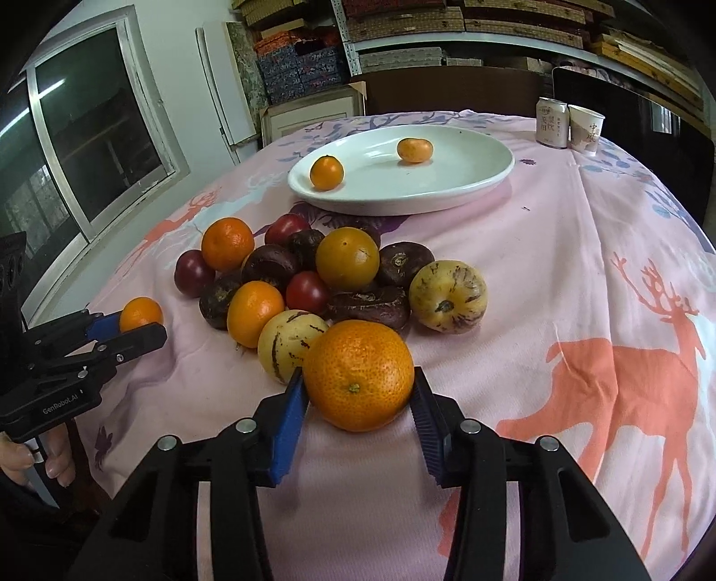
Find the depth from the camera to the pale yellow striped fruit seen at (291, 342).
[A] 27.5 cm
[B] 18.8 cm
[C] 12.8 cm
C

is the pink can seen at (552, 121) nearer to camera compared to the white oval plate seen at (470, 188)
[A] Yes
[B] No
B

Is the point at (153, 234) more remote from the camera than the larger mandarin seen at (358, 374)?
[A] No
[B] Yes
B

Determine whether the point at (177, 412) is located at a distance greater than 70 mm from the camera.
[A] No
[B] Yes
B

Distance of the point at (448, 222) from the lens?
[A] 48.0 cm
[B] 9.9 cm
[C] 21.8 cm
C

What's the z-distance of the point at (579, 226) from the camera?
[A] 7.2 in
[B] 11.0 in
A

